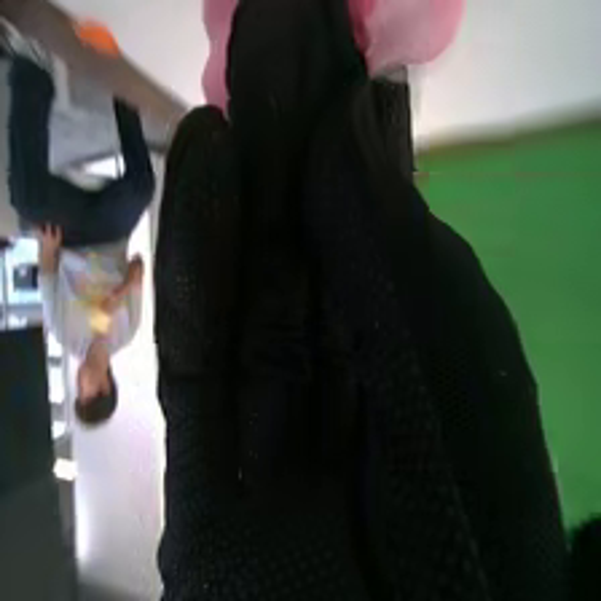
How much farther point (89, 202) is than point (551, 57) from the camera: 142.8 centimetres.
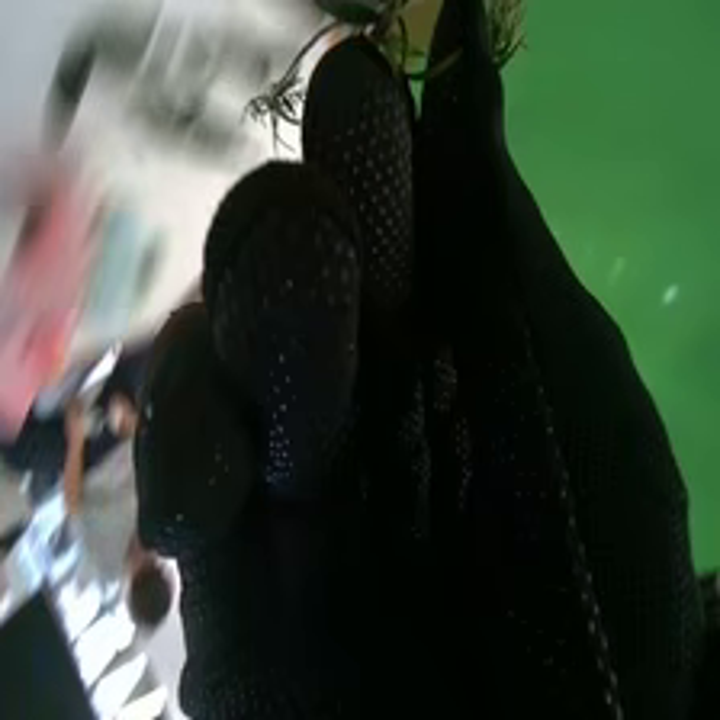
How much farther point (143, 326) is than point (101, 36) from the camera: 25.5 centimetres.
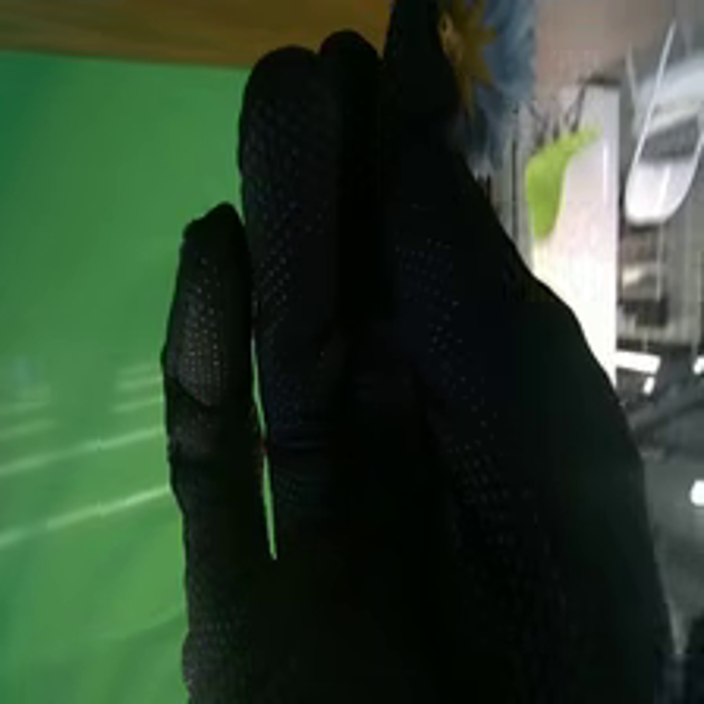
How much farther point (545, 77) is than point (95, 67) from the camera: 10.4 centimetres.
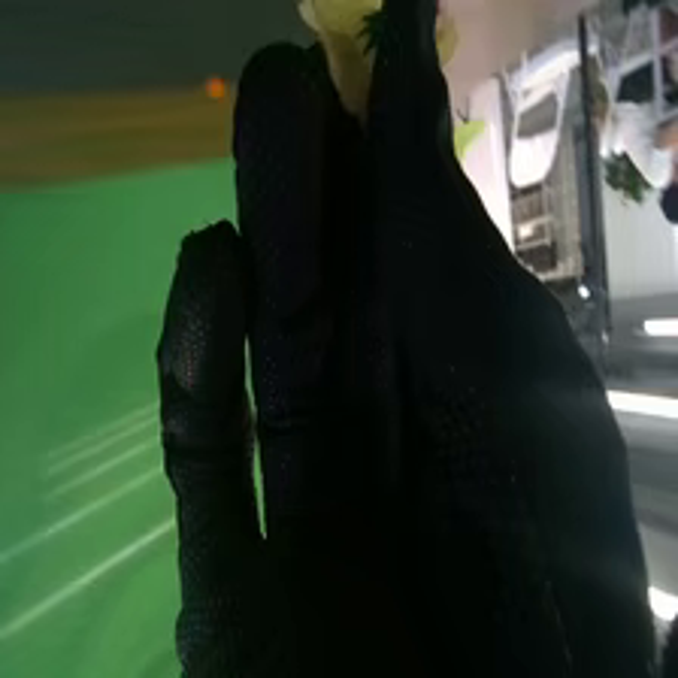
How much farther point (476, 34) is than point (110, 149) from the camera: 5.1 centimetres.
